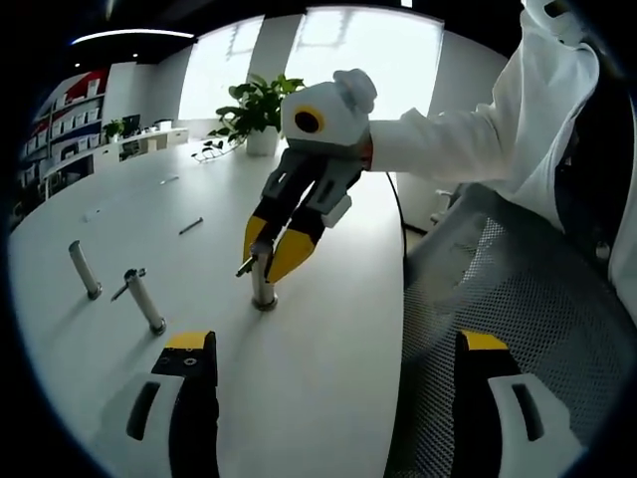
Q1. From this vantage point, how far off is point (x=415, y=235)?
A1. Close to 232.9 centimetres.

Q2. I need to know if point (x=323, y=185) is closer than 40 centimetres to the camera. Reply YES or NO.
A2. YES

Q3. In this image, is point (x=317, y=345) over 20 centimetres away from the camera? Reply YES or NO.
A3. NO

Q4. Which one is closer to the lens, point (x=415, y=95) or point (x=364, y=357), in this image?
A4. The nearer one is point (x=364, y=357).

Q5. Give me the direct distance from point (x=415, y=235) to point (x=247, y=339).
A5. About 242.3 centimetres apart.

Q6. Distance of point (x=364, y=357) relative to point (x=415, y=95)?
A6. Best guess: 250.9 centimetres.

